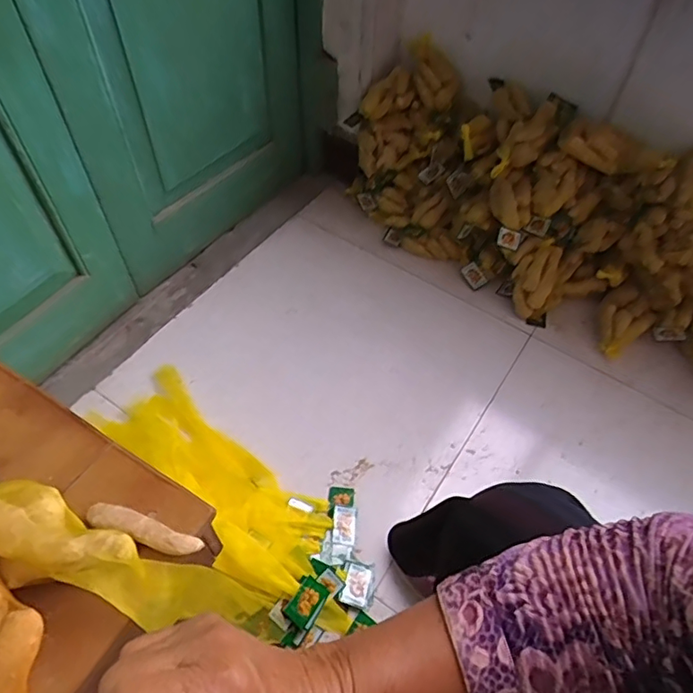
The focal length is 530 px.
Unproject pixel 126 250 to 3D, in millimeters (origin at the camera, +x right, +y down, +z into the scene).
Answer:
(-449, -197, 1086)

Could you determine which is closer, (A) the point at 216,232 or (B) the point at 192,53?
(B) the point at 192,53

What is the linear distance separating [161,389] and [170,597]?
66.6cm

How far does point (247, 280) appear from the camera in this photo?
4.009ft

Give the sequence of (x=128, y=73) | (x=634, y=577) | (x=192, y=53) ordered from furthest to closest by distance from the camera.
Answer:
(x=192, y=53) → (x=128, y=73) → (x=634, y=577)

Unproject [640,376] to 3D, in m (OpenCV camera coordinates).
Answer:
(0.592, 0.060, 1.070)

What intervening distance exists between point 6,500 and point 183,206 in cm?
89.7

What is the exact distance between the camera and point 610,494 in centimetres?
95.3

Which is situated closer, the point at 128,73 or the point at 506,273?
the point at 128,73

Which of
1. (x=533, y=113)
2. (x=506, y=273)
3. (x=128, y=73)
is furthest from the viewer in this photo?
(x=533, y=113)

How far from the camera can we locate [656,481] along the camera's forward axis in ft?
3.16

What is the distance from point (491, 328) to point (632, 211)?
359 millimetres

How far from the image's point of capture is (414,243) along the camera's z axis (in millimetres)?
1318

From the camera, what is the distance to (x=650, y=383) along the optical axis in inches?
41.81

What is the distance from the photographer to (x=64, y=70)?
825 millimetres

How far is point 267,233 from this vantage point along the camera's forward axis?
1.34 metres

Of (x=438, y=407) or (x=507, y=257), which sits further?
(x=507, y=257)

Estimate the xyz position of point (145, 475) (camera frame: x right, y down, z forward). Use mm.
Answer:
(-177, 114, 467)

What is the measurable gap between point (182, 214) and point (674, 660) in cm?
116.7

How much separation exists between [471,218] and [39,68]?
2.937 ft

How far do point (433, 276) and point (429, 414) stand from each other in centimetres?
37.8

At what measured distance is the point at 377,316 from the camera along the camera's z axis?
1.17 m

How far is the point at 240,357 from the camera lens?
1097mm
